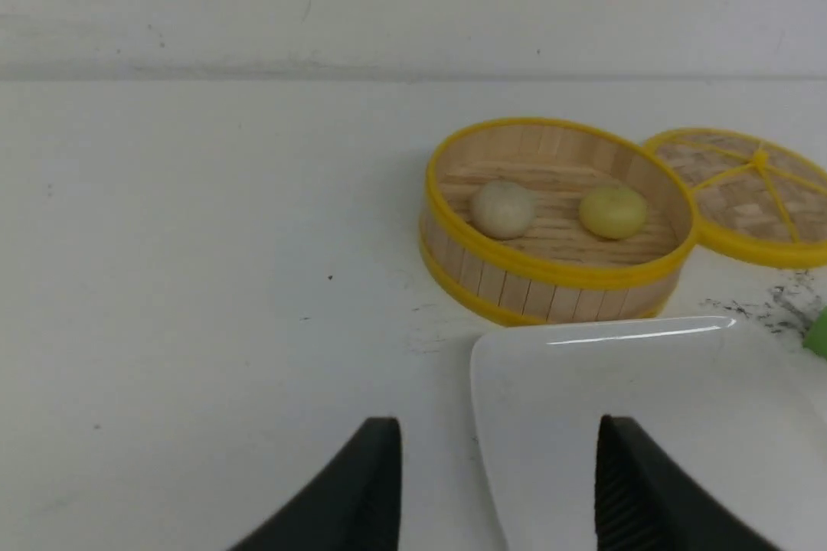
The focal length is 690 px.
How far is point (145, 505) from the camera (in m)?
0.379
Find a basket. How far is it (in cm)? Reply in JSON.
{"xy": [557, 276], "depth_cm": 48.4}
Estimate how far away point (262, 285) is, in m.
0.516
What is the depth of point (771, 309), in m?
0.585
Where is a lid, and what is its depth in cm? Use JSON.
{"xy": [779, 213], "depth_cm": 65.0}
